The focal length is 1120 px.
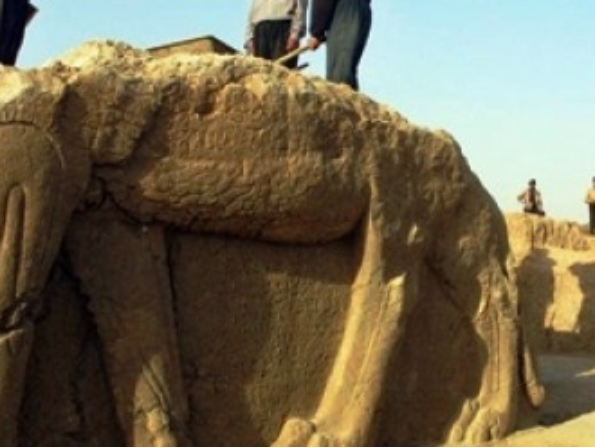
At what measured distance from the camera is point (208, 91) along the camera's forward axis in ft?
15.4

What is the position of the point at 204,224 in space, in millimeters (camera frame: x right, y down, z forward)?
(-394, 4, 4790)

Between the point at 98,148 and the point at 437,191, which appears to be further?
the point at 437,191

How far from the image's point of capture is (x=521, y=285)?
1095 centimetres

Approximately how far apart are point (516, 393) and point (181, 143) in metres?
2.56

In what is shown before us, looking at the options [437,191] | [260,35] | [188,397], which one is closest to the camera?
[188,397]

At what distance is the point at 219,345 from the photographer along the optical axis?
4.85 metres

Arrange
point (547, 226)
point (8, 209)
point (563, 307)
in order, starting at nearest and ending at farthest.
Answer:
point (8, 209), point (563, 307), point (547, 226)

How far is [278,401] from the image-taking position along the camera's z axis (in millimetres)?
5047

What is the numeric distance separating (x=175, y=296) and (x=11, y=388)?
928 mm

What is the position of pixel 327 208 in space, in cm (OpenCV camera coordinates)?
(14, -7, 511)

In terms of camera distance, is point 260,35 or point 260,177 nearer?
point 260,177

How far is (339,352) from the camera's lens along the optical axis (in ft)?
17.3

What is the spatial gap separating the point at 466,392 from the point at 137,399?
221 centimetres

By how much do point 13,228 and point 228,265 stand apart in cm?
117

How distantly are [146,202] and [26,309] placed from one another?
73 centimetres

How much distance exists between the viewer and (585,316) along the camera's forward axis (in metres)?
10.7

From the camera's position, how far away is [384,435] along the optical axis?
218 inches

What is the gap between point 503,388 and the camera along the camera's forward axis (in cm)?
606

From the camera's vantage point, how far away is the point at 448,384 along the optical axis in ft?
19.4

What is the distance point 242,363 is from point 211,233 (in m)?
0.58

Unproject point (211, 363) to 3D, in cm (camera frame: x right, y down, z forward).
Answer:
(-37, 60, 483)

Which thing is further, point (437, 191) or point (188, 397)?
point (437, 191)
